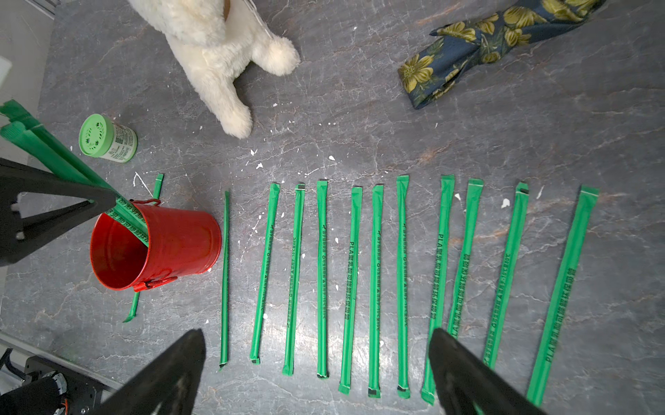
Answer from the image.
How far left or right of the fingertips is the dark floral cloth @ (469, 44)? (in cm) 16.1 centimeters right
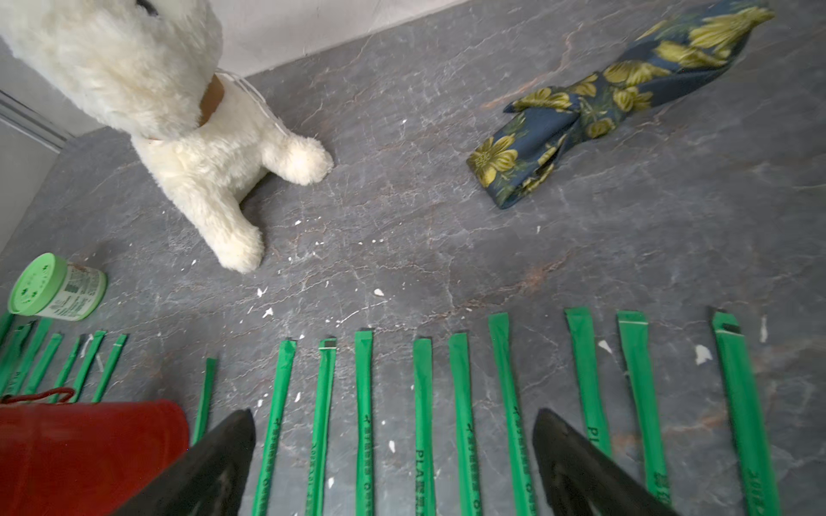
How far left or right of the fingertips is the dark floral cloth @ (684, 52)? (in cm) 19.0 centimeters right
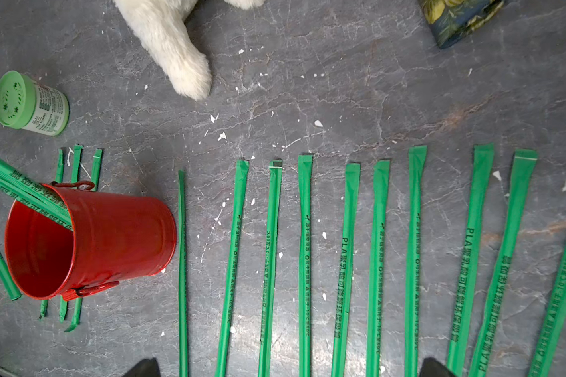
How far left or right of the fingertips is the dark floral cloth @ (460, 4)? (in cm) 13.2 centimeters right
